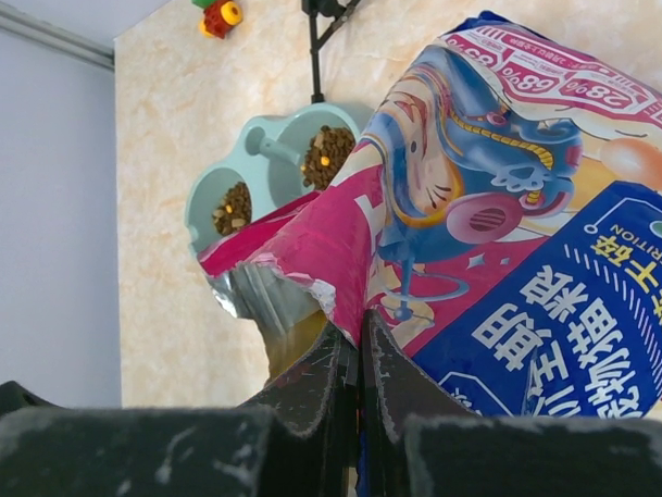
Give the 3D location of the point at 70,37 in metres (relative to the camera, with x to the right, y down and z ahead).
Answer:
(-0.445, -0.362, 0.845)

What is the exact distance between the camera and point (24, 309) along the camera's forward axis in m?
0.755

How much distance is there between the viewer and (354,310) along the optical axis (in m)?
0.132

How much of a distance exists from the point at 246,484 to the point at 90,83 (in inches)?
39.85

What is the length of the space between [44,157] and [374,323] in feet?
2.805

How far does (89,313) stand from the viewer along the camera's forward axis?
831 millimetres

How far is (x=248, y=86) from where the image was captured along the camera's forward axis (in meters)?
0.645

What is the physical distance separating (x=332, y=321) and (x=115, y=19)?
0.874 m

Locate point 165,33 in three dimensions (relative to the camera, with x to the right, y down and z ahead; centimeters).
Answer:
(-26.1, -34.2, 77.3)

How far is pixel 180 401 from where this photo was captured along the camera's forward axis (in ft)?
2.268

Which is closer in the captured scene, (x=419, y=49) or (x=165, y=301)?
(x=419, y=49)

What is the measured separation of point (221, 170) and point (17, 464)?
58.1 centimetres

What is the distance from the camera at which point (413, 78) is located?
20.9 centimetres

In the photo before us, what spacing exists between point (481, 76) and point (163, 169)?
0.613 m

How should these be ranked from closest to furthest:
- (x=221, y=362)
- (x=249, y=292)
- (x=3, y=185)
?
1. (x=249, y=292)
2. (x=221, y=362)
3. (x=3, y=185)

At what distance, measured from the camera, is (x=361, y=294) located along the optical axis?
140 millimetres

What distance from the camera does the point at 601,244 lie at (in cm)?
18.5

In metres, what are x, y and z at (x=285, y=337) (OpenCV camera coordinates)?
(-0.014, 0.029, 0.153)

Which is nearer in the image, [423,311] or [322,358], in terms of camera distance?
[322,358]

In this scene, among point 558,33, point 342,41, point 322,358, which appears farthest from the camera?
point 342,41

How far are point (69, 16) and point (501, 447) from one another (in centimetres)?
97.0

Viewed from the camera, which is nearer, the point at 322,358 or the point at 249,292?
the point at 322,358

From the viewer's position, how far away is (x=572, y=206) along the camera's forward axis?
198 mm
